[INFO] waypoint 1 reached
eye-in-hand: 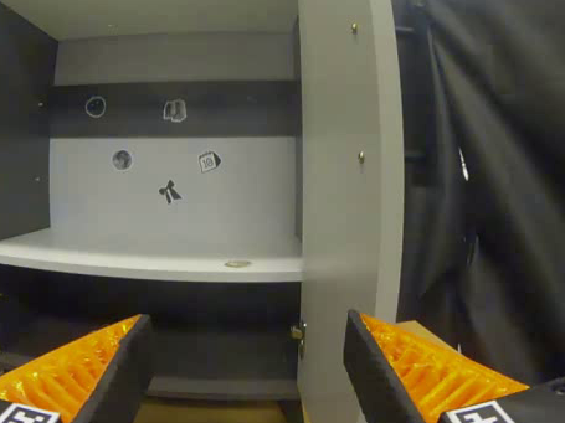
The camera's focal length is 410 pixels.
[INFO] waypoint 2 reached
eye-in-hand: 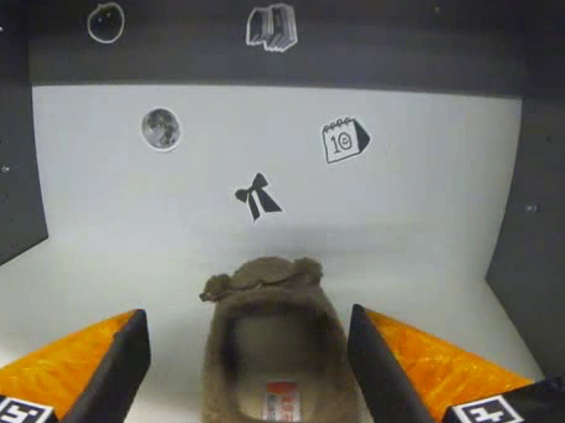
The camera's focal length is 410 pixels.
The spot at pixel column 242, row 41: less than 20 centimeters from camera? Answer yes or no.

no

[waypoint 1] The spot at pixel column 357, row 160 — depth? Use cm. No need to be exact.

26 centimeters

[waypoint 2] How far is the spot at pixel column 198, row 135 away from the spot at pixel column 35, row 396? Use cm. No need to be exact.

31 centimeters

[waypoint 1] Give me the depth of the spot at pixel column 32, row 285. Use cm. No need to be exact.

62 centimeters

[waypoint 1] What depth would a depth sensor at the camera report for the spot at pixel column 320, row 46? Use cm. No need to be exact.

35 centimeters

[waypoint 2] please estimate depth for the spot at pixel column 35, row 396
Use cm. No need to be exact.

8 centimeters

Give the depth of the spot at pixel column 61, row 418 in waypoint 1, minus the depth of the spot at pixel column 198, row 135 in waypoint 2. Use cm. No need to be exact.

-28 centimeters

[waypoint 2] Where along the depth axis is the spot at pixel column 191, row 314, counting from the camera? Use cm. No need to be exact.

33 centimeters

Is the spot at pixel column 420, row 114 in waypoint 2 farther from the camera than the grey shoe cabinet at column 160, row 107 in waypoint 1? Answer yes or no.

no

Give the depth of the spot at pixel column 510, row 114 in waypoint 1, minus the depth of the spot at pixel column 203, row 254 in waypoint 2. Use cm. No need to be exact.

50 centimeters

